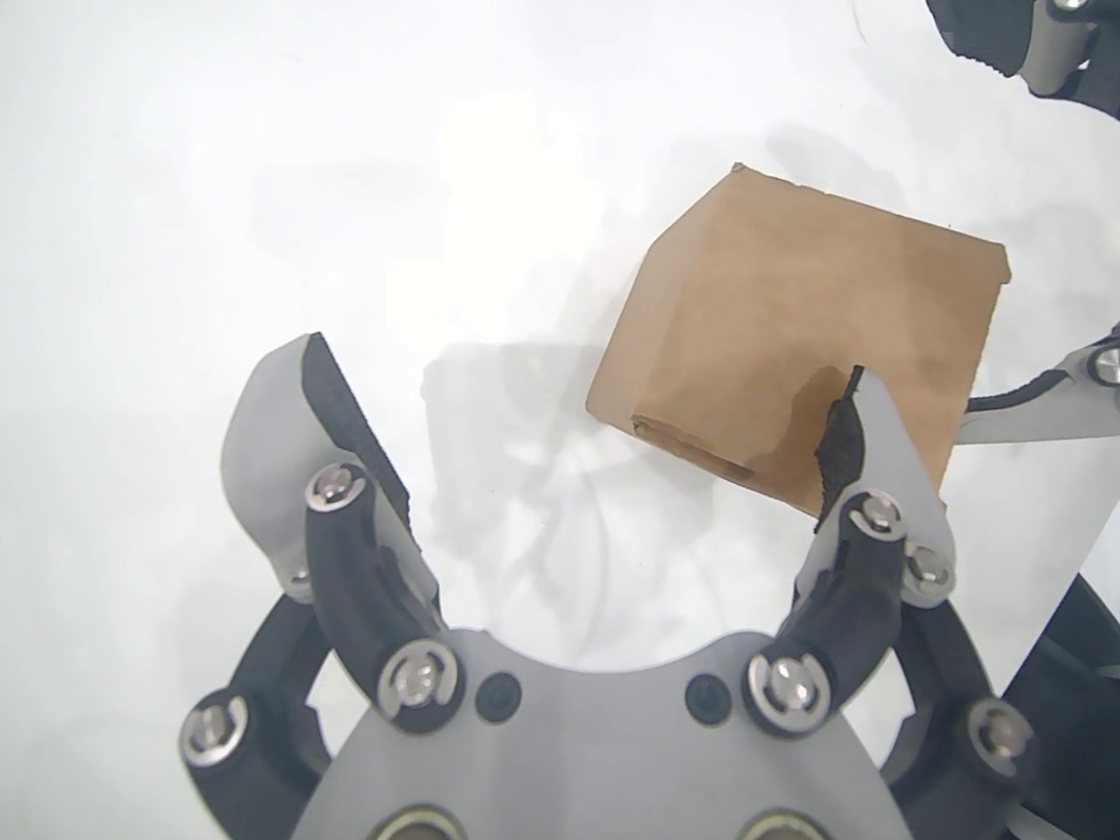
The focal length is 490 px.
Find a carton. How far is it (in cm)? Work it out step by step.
Location: (819, 294)
Edge pixels: (748, 488), (844, 198)
Size in pixels = √((844 − 748)² + (488 − 198)²) = 305 px
Real size ≈ 8.2 cm
Distance = focal length × real size ÷ size in pixels = 490 × 8.2 ÷ 305 = 13.2 cm
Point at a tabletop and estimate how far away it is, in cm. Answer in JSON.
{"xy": [290, 58], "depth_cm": 19.2}
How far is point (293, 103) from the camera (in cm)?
19.1
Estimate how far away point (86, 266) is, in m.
0.172
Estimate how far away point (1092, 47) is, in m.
0.113
